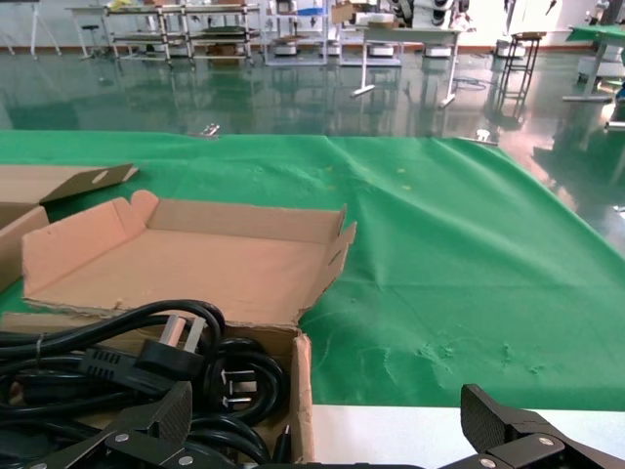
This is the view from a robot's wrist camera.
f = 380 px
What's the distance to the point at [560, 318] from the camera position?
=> 1.1 ft
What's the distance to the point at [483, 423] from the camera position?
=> 0.4 ft
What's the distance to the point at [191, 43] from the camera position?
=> 14.3 ft
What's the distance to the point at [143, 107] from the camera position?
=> 10.8 ft
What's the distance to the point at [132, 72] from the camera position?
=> 14.1 ft
